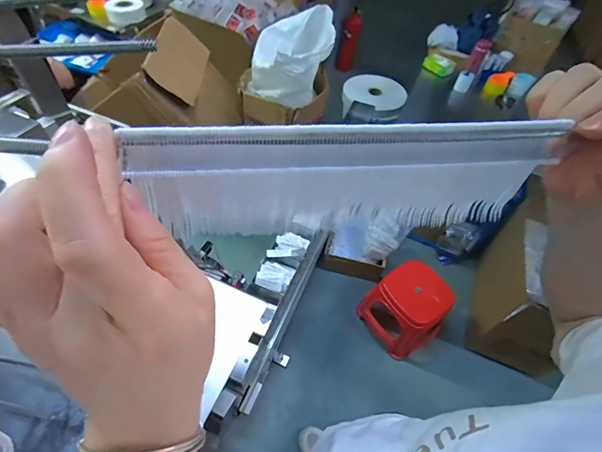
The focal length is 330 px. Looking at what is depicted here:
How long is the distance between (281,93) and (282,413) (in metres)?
1.27

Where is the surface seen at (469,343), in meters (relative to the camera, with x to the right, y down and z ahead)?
(0.714, 0.498, 1.389)

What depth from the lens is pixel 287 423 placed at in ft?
3.94

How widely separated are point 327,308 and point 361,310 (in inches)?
6.96

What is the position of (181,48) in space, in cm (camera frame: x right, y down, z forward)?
(-48.7, -72.1, 133.5)

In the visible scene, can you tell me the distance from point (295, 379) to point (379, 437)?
94.7cm

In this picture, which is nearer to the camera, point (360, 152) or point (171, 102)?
point (360, 152)

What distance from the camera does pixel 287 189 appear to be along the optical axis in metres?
0.19

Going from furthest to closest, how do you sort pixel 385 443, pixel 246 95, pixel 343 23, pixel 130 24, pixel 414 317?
pixel 343 23
pixel 130 24
pixel 246 95
pixel 414 317
pixel 385 443

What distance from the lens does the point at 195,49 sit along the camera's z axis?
1417 millimetres

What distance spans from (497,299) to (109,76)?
2095 mm

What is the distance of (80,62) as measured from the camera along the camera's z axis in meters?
1.76

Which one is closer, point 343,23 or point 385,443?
point 385,443

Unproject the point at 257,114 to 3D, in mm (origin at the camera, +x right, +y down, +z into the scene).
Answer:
(-198, -507, 1486)

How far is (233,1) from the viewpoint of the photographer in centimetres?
177.4

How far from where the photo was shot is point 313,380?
4.331ft

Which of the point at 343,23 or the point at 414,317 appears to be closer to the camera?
the point at 414,317

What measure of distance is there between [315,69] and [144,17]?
1154 millimetres

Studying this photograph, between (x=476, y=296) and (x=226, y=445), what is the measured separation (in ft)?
3.50

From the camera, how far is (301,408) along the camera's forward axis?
124.6 centimetres

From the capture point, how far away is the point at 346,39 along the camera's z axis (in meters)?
2.48

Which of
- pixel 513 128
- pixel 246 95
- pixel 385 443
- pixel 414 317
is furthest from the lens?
pixel 246 95

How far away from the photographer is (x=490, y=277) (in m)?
1.22
